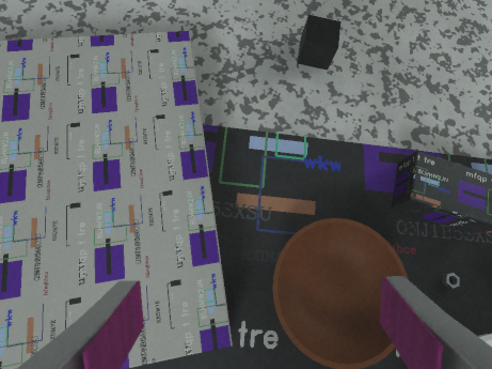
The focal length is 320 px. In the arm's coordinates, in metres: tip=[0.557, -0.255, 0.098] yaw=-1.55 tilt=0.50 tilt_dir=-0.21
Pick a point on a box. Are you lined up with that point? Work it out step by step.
Box: at (61, 197)
Spot straight below the gripper: (241, 294)
Error right in the picture ≈ -0.106 m
Error up in the picture ≈ 0.055 m
Picture right, in the arm's axes = (cos(yaw), sin(yaw)) = (cos(-1.55), sin(-1.55)) = (0.021, -1.000)
Picture up, in the arm's axes = (-sin(yaw), cos(yaw)) = (1.000, 0.021)
Move = error right × picture right + error up × picture up = -0.106 × (0.021, -1.000) + 0.055 × (1.000, 0.021) = (0.053, 0.107) m
Goal = tip + move = (0.557, -0.255) + (0.053, 0.107) = (0.610, -0.148) m
Length of the move = √(0.053² + 0.107²) = 0.119 m
Lined up (within 0.02 m)? 0.119 ≥ 0.02, so no
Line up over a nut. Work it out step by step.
Nut: at (454, 278)
Spot straight below the gripper: (241, 294)
Error right in the picture ≈ 0.155 m
Error up in the picture ≈ 0.008 m
Picture right, in the arm's axes = (cos(yaw), sin(yaw)) = (cos(-1.55), sin(-1.55)) = (0.021, -1.000)
Picture up, in the arm's axes = (-sin(yaw), cos(yaw)) = (1.000, 0.021)
Move = error right × picture right + error up × picture up = 0.155 × (0.021, -1.000) + 0.008 × (1.000, 0.021) = (0.011, -0.155) m
Goal = tip + move = (0.557, -0.255) + (0.011, -0.155) = (0.568, -0.410) m
Length of the move = √(0.011² + (-0.155)²) = 0.155 m
Lined up to begin with (within 0.02 m)? 0.155 ≥ 0.02, so no
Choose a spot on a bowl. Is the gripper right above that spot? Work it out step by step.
Bowl: at (335, 292)
Spot straight below the gripper: (241, 294)
Error right in the picture ≈ 0.065 m
Error up in the picture ≈ 0.001 m
Picture right, in the arm's axes = (cos(yaw), sin(yaw)) = (cos(-1.55), sin(-1.55)) = (0.021, -1.000)
Picture up, in the arm's axes = (-sin(yaw), cos(yaw)) = (1.000, 0.021)
Move = error right × picture right + error up × picture up = 0.065 × (0.021, -1.000) + 0.001 × (1.000, 0.021) = (0.002, -0.065) m
Goal = tip + move = (0.557, -0.255) + (0.002, -0.065) = (0.559, -0.320) m
Length of the move = √(0.002² + (-0.065)²) = 0.065 m
Lined up (within 0.02 m)? 0.065 ≥ 0.02, so no
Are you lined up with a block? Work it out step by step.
Block: at (318, 42)
Spot straight below the gripper: (241, 294)
Error right in the picture ≈ 0.061 m
Error up in the picture ≈ 0.190 m
Picture right, in the arm's axes = (cos(yaw), sin(yaw)) = (cos(-1.55), sin(-1.55)) = (0.021, -1.000)
Picture up, in the arm's axes = (-sin(yaw), cos(yaw)) = (1.000, 0.021)
Move = error right × picture right + error up × picture up = 0.061 × (0.021, -1.000) + 0.190 × (1.000, 0.021) = (0.191, -0.057) m
Goal = tip + move = (0.557, -0.255) + (0.191, -0.057) = (0.748, -0.312) m
Length of the move = √(0.191² + (-0.057)²) = 0.199 m
Lined up (within 0.02 m)? 0.199 ≥ 0.02, so no
